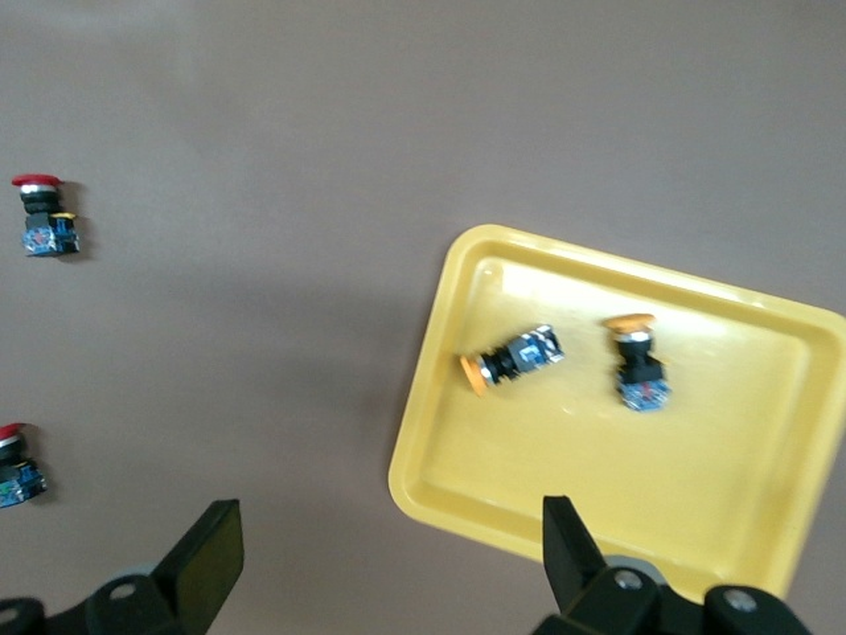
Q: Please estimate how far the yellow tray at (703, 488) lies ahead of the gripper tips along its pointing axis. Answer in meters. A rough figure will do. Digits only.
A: 0.26
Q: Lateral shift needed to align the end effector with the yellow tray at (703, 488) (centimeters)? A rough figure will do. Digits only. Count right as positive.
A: 25
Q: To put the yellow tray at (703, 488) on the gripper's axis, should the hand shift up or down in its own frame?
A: down
